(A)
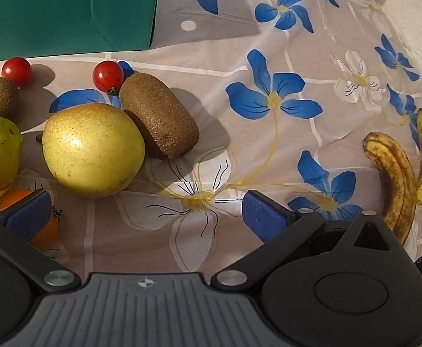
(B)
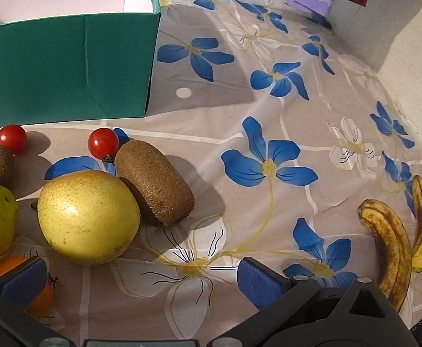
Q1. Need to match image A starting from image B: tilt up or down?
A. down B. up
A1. A

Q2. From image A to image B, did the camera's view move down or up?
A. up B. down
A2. A

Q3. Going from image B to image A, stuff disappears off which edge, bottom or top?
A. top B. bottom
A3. A

